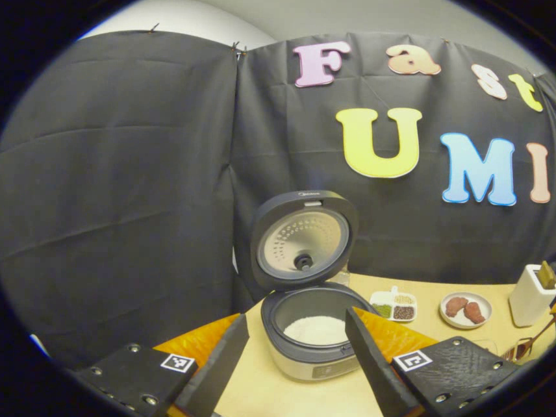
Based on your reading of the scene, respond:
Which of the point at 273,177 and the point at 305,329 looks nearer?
the point at 305,329

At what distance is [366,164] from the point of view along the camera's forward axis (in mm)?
748

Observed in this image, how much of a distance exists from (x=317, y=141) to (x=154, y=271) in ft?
3.044

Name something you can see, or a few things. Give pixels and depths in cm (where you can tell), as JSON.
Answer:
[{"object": "plate", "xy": [465, 310]}, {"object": "white toaster", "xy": [532, 295]}, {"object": "divided dish", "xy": [393, 304], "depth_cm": 54.0}, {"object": "rice cooker", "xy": [316, 348], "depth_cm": 28.3}]

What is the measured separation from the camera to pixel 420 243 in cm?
68.4

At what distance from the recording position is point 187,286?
81.4 cm

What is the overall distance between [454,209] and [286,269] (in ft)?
2.291

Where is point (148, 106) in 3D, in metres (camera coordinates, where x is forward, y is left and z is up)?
(0.667, 0.574, 0.506)

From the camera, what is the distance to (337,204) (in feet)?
1.317

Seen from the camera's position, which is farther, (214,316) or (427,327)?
(214,316)

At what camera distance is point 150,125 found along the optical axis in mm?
694

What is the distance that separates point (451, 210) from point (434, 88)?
1.927 feet

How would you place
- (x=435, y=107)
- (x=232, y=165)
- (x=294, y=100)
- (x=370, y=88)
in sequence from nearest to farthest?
(x=435, y=107)
(x=370, y=88)
(x=294, y=100)
(x=232, y=165)

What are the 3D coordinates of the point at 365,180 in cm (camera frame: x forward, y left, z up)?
(76.7, -34.4, 13.1)

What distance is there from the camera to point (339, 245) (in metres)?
0.479

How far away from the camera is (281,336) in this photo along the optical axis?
32.1cm

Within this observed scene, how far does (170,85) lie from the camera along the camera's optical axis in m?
0.722

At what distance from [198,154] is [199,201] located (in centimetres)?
24.7
